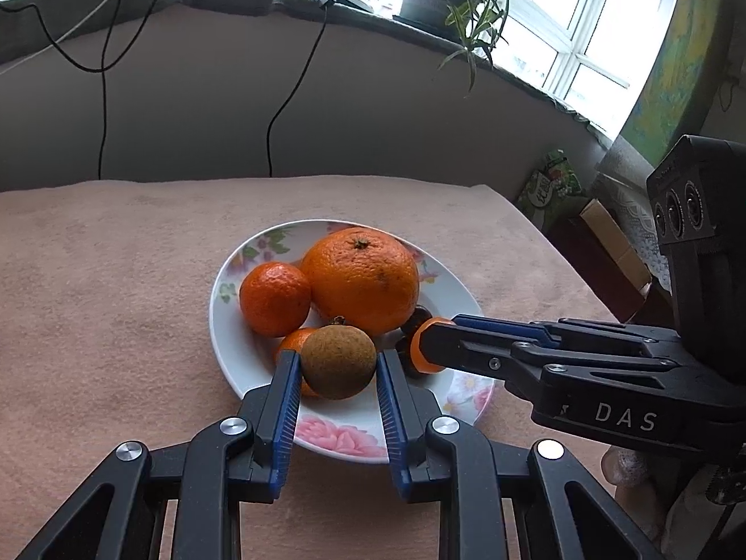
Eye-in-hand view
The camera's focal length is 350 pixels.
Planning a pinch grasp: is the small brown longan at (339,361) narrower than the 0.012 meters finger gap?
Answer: No
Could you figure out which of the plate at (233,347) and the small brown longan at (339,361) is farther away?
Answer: The plate
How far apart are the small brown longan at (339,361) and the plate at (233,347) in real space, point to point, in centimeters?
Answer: 8.0 centimeters
